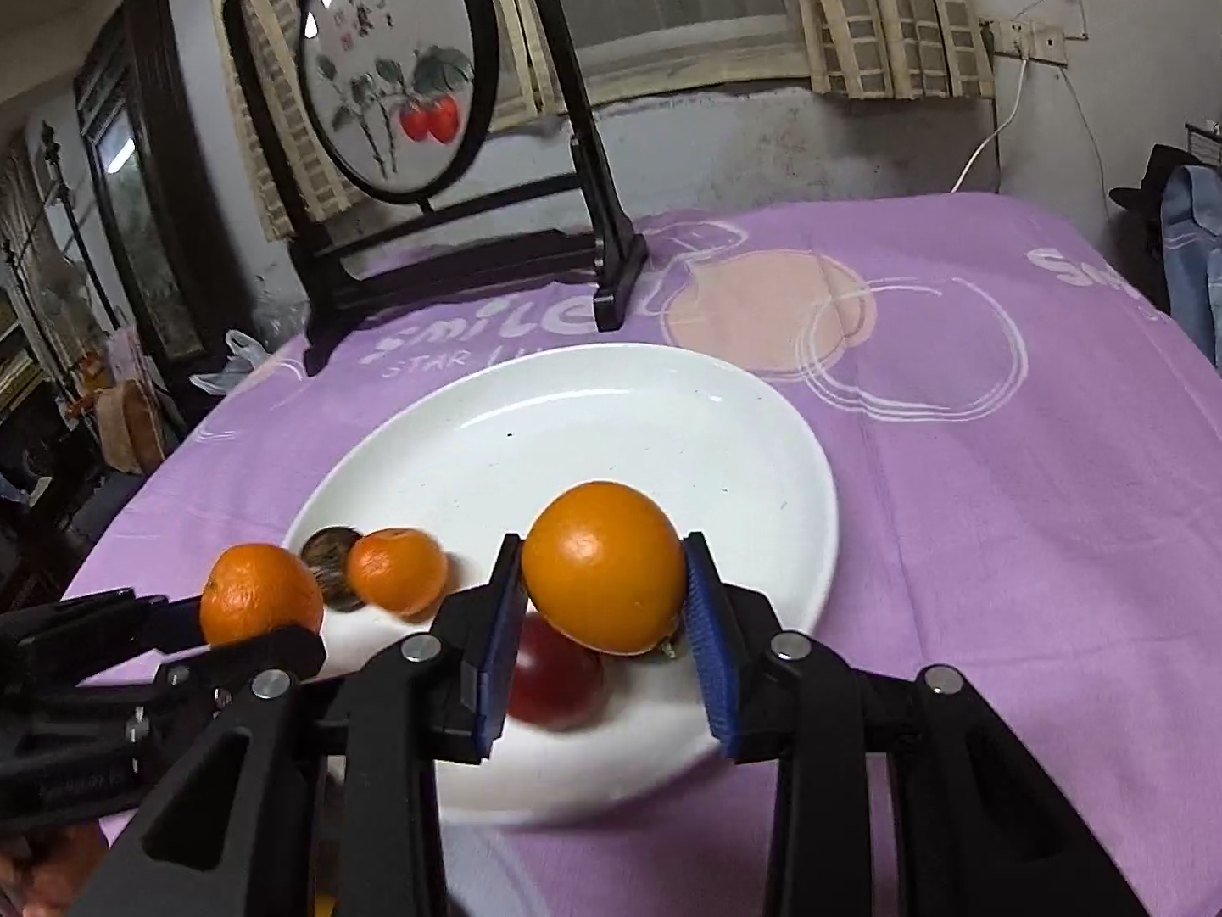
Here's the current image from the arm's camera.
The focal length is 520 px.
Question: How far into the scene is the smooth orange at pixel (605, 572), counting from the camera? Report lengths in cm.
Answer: 9.8 centimeters.

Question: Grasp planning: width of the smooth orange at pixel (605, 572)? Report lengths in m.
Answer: 0.034 meters.

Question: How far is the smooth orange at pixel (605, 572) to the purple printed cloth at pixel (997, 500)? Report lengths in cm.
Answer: 17.9 centimeters.

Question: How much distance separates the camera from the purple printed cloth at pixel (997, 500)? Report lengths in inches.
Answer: 6.7 inches.

